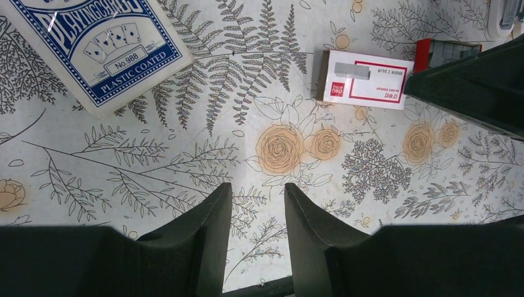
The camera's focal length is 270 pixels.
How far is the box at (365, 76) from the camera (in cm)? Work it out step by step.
True size ≈ 3.8 cm
Edges: (361, 105), (368, 55)
Size in pixels = √((368 - 361)² + (105 - 55)²) = 50 px
Depth = focal length · true size / size in pixels = 270 · 3.8 / 50 = 20.5 cm
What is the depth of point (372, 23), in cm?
21.6
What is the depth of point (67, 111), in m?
0.155
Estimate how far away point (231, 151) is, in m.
0.194
